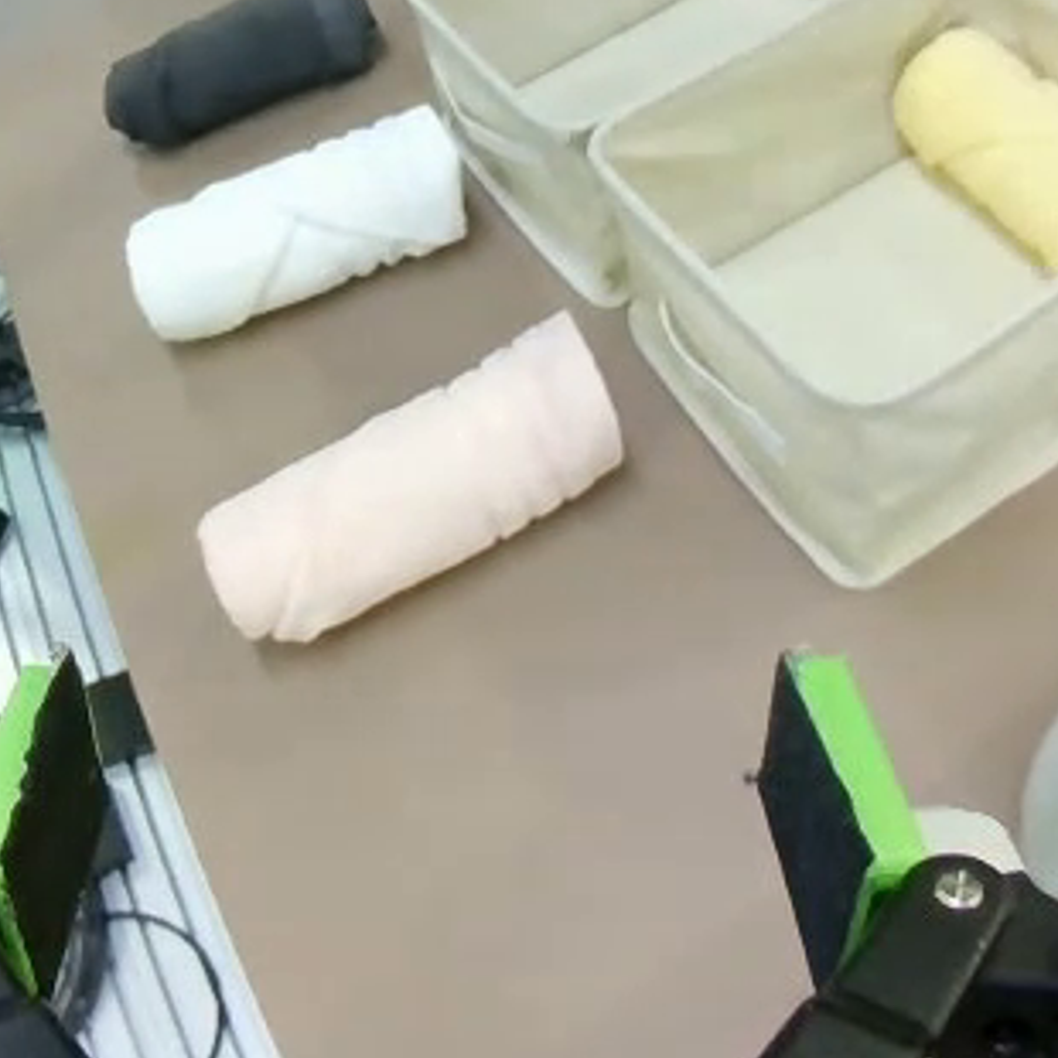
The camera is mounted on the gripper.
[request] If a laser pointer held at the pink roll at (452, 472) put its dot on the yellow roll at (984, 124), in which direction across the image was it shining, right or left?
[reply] right
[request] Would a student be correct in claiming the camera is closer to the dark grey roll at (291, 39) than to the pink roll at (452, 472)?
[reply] no
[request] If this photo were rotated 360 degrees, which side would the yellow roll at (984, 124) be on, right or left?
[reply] right
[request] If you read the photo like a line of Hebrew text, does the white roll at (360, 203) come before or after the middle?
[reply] after
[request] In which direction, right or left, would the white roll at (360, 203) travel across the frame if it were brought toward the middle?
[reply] right
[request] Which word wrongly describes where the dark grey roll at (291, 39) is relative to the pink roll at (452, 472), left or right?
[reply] right
